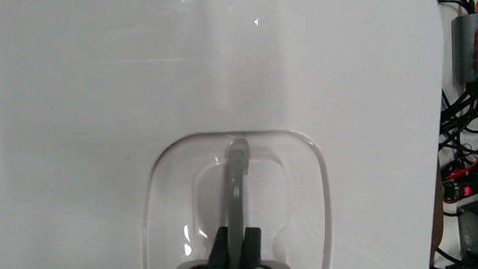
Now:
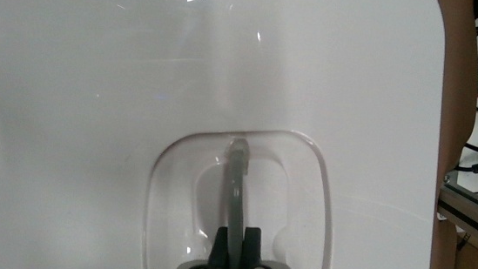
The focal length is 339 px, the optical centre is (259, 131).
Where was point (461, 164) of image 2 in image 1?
[435, 265]
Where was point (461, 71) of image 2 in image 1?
hidden
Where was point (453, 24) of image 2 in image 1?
hidden
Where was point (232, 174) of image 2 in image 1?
moved
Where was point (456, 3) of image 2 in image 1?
hidden
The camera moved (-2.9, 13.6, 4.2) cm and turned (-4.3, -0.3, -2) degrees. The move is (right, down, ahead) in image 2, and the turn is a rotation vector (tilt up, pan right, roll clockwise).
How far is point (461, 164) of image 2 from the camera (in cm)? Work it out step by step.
In image 1: (435, 265)
Lens distortion: small
Corrected for the turn = (435, 265) rotated by (4.3, 0.3, 2) degrees = (428, 243)
Disparity in y = 243 - 164 = 79 px
Pixels from centre = 243 - 131 = 112 px
Depth = (focal length * move down - pixels from centre * move ahead) / disparity = (339 * 13.6 - 112 * 4.2) / 79 = (4610.4 - 470.4) / 79 = 4140 / 79 = 52.4 cm
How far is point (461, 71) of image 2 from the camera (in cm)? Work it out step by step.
In image 1: hidden, so can't triangulate
Estimated depth: about 46.7 cm
